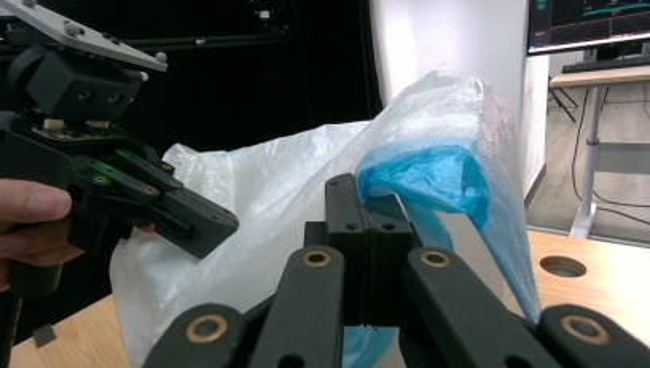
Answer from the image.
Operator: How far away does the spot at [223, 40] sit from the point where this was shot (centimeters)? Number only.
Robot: 130.4
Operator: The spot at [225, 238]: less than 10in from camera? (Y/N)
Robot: Y.
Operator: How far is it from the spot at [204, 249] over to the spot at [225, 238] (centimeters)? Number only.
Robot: 1.3
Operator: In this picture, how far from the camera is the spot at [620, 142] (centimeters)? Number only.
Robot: 152.7
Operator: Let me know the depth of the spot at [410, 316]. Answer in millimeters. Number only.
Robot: 71
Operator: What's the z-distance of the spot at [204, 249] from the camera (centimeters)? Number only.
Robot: 17.4
